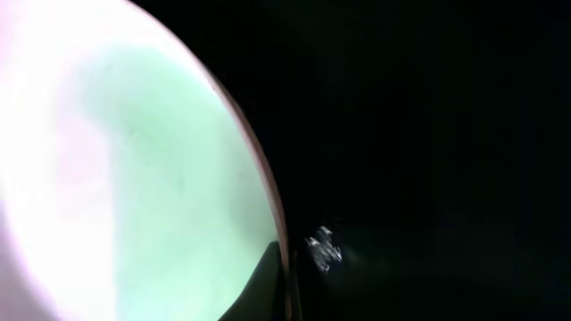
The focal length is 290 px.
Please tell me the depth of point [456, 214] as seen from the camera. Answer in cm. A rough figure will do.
10 centimetres.
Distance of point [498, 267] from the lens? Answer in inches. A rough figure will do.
4 inches.
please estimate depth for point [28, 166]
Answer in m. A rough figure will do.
0.14 metres.
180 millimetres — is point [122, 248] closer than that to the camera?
Yes.
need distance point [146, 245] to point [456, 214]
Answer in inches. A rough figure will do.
5 inches.
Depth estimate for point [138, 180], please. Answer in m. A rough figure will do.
0.13 metres.
